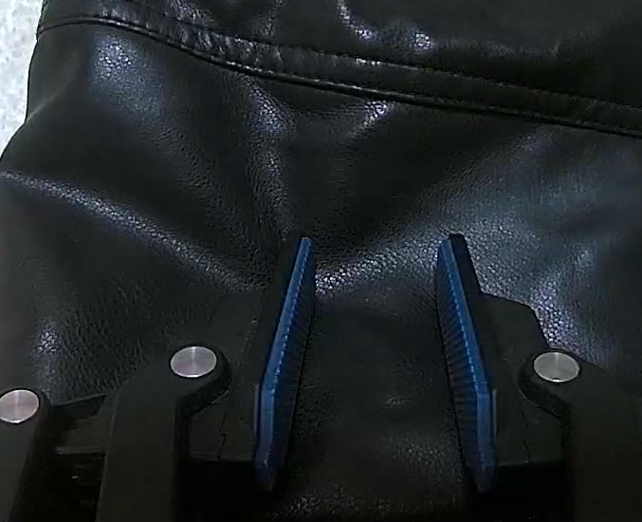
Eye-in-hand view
the black leather jacket located at (467, 119) distance from point (633, 74):
2 inches
farther target (point (65, 428), point (426, 265)):
point (426, 265)
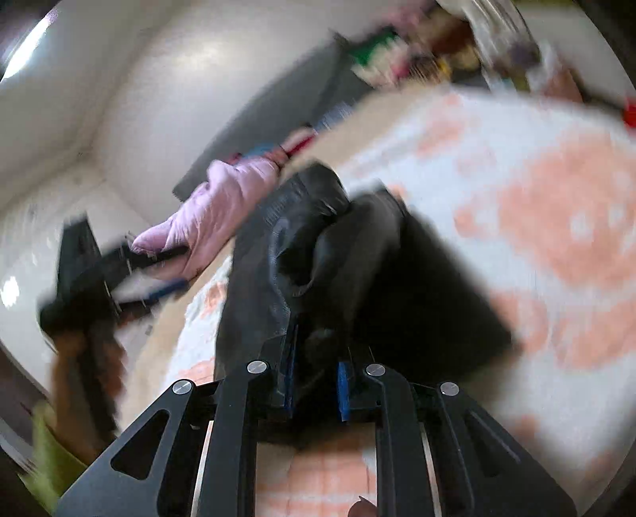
point (495, 268) distance from point (493, 179):
5 inches
farther target (point (165, 117), point (493, 179)):
point (165, 117)
